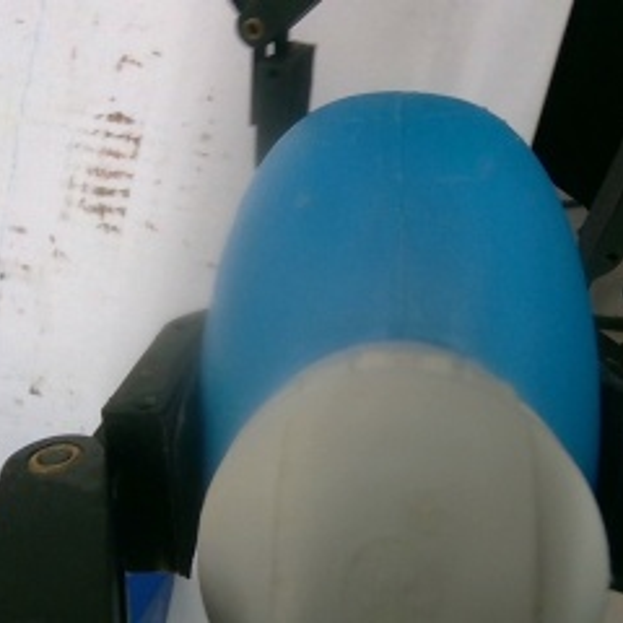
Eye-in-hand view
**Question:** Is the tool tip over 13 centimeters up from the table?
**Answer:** yes

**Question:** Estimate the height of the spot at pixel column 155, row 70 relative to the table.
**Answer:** It's 0.0 centimeters up.

